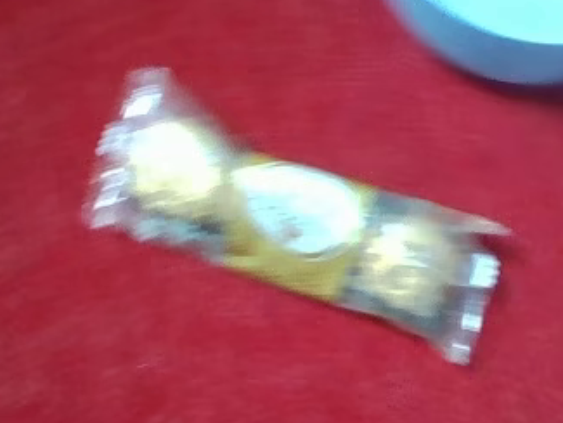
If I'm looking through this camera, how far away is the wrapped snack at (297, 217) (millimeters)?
338 millimetres
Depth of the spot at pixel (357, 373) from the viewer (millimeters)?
358 millimetres
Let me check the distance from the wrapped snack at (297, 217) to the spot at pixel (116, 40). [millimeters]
106 millimetres
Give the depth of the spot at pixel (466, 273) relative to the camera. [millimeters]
342 millimetres
